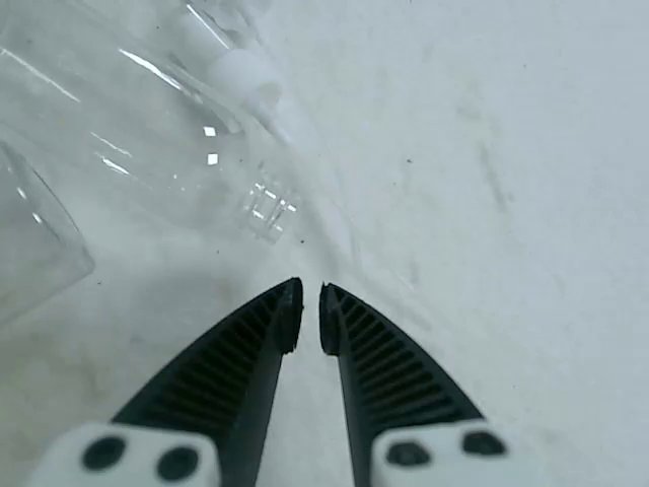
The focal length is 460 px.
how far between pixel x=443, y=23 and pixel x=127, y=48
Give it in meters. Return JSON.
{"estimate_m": 0.141}
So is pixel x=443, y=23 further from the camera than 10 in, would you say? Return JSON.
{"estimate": false}
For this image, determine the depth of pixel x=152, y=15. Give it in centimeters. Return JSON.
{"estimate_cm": 18.0}
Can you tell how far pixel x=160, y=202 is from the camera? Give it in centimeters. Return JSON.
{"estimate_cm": 16.6}
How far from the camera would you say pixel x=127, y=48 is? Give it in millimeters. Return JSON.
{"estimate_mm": 174}
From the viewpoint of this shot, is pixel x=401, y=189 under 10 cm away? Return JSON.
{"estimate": false}
